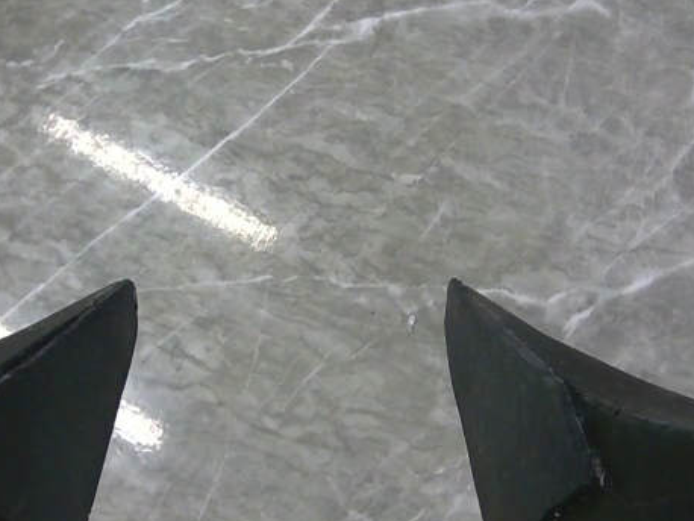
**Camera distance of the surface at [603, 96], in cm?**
Its depth is about 36.0 centimetres.

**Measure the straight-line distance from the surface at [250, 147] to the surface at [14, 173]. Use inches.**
Around 6.0 inches.

